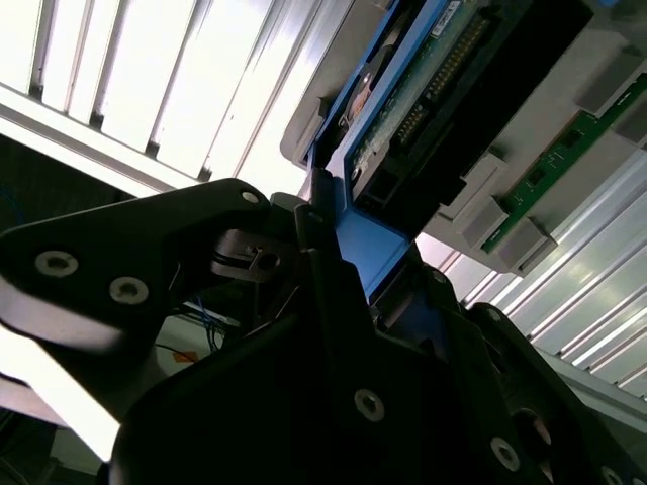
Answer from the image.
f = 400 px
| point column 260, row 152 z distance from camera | 28.1 cm |
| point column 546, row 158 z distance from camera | 26.1 cm |
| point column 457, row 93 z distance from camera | 10.7 cm |
